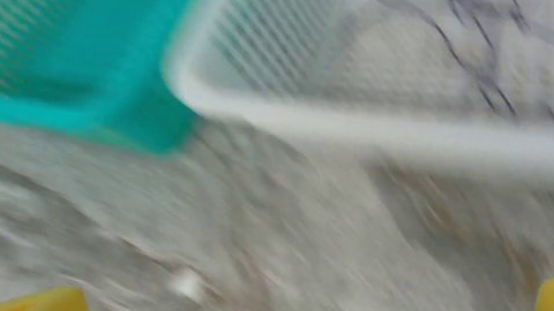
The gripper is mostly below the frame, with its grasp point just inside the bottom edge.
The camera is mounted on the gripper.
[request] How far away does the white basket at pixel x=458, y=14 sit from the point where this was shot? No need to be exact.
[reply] 34 cm
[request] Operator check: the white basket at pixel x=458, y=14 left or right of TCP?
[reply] right
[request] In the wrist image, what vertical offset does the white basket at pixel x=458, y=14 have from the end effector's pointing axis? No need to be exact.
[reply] up: 1 cm
